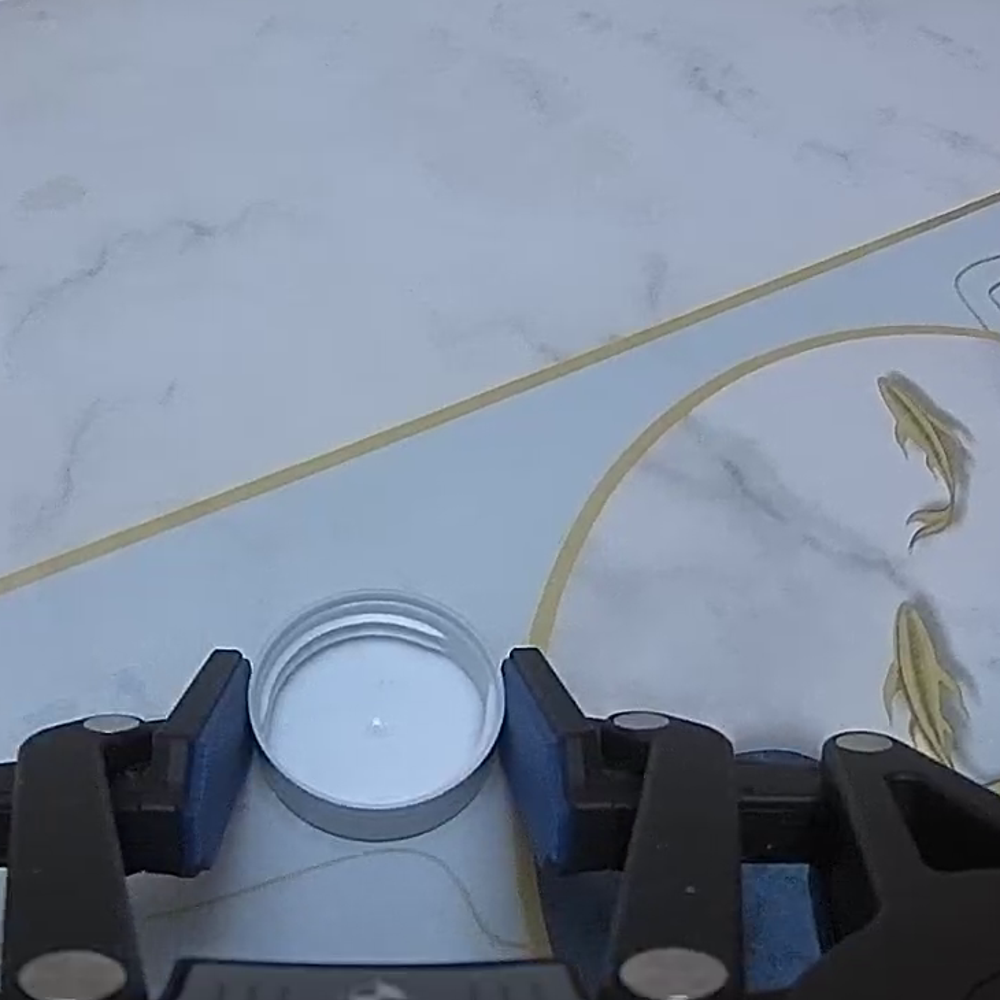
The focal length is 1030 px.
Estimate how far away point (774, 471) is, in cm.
21.0
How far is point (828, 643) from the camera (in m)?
0.179
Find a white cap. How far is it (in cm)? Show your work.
Position in the image: (377, 713)
Opposite edges: (376, 592), (376, 840)
Apparent size = 840 − 592 = 248 px
Physical size ≈ 4.0 cm
Distance = focal length × physical size ÷ apparent size = 1030 × 4.0 ÷ 248 = 16.6 cm
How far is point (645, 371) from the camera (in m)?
0.232
